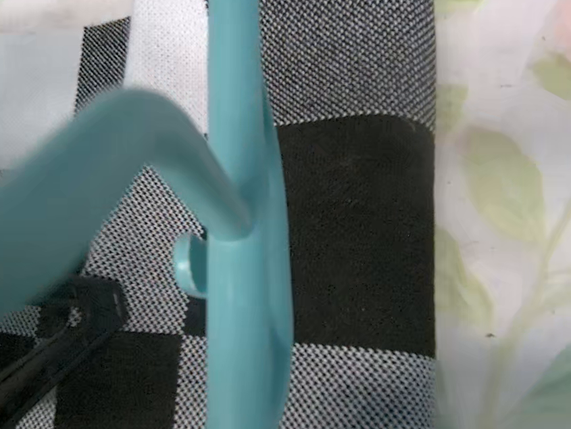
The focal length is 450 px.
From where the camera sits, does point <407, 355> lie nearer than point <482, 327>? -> Yes.
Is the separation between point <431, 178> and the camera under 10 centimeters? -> No.
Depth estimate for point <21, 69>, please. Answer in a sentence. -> The z-distance from the camera to point <21, 69> is 24.4 centimeters.
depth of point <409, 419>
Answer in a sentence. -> Looking through the camera, point <409, 419> is about 13.4 centimeters away.
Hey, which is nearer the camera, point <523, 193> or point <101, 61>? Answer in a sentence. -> Comparing point <523, 193> and point <101, 61>, the smaller distance from the camera belongs to point <523, 193>.
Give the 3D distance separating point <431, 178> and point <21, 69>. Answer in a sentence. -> The distance of point <431, 178> from point <21, 69> is about 21.3 centimeters.
